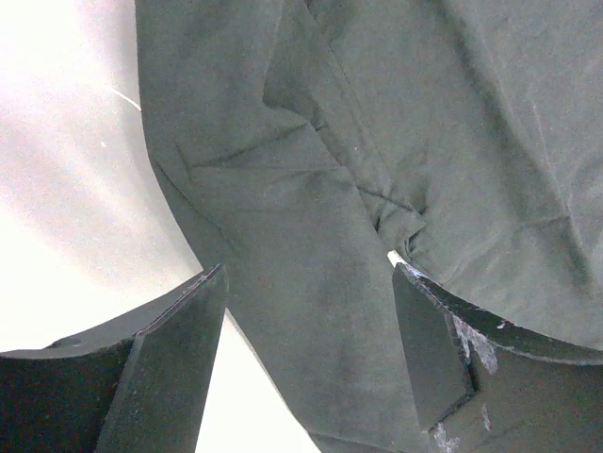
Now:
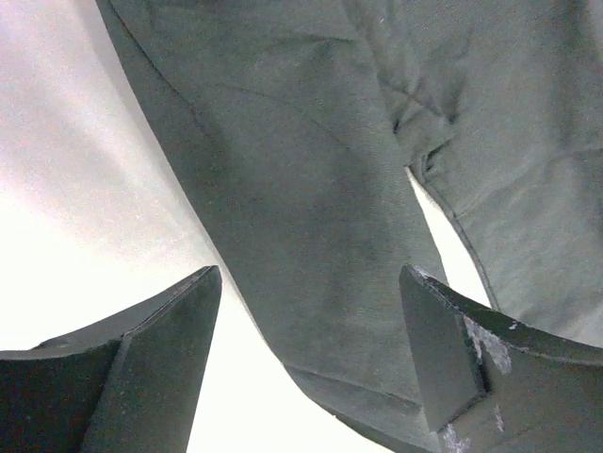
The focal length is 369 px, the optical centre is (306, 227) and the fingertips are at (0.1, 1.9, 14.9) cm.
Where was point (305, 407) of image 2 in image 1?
out of view
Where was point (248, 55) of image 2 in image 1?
[258, 188]
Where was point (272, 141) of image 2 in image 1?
[281, 245]
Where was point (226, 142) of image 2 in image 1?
[246, 249]
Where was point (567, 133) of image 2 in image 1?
[522, 210]
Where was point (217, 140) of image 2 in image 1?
[238, 248]
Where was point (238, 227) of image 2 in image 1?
[259, 312]
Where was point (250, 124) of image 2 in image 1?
[263, 234]
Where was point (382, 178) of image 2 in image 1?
[369, 267]
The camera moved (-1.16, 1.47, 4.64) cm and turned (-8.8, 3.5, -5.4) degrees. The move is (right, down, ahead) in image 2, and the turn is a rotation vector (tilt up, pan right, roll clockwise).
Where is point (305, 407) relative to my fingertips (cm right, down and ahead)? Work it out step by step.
Match in image 1: out of view, so can't triangulate
Depth ≈ 27.1 cm
Right of the camera = (x - centre x) · depth / focal length = (305 - 306) · 27.1 / 369 = -0.1 cm
Down from the camera = (y - centre y) · depth / focal length = (407 - 227) · 27.1 / 369 = 13.2 cm
Offset = (right, down, depth) - fingertips = (-0.1, 13.2, 27.1) - (0.1, 1.9, 14.9) = (-0.2, 11.3, 12.2) cm
Would closing now pinch that exact spot? no
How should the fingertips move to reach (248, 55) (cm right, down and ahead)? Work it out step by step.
Match in image 1: (258, 188)
Lens distortion: small
Corrected for the turn = (258, 188) rotated by (8.8, -3.5, 5.4) degrees = (240, 123)
Shift in y = 123 - 55 = 68 px
Pixels from centre = 123 - 227 = -104 px
Depth = (focal length · move down - pixels from centre · move ahead) / shift = (369 · 1.47 - (-104) · 4.64) / 68 = (542.43 - (-482.56)) / 68 = 1024.99 / 68 = 15.1 cm
Right of the camera = (x - centre x) · depth / focal length = (248 - 306) · 15.1 / 369 = -2.4 cm
Down from the camera = (y - centre y) · depth / focal length = (55 - 227) · 15.1 / 369 = -7.0 cm
Offset = (right, down, depth) - fingertips = (-2.4, -7.0, 15.1) - (0.1, 1.9, 14.9) = (-2.5, -8.9, 0.2) cm
Would closing now pinch that exact spot? no
